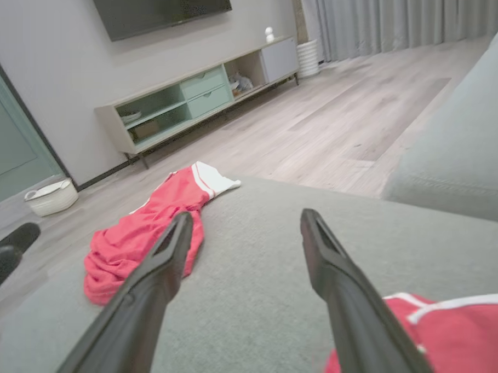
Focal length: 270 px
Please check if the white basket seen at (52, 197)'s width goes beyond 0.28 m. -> No.
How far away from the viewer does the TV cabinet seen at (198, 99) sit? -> It's 2.22 m away.
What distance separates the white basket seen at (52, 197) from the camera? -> Roughly 1.81 m.
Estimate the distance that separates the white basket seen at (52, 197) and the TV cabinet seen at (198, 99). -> Just about 1.30 m.
